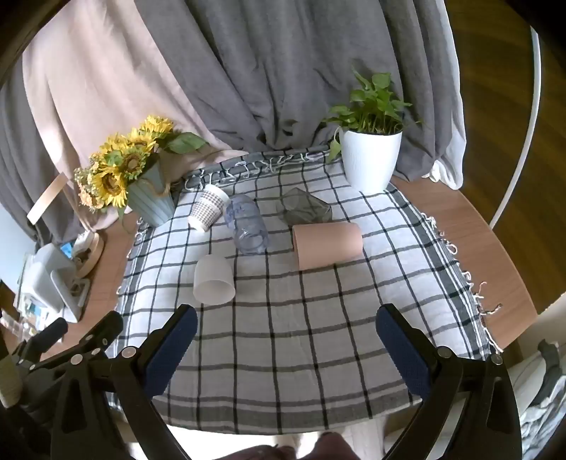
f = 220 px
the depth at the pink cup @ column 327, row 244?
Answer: It's about 32.9 cm away.
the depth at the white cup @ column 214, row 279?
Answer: It's about 31.1 cm away.
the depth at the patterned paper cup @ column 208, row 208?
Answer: It's about 45.2 cm away.
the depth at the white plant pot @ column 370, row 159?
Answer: It's about 40.1 cm away.
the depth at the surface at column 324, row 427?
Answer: It's about 20.6 cm away.
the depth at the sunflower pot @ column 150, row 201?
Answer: It's about 46.4 cm away.
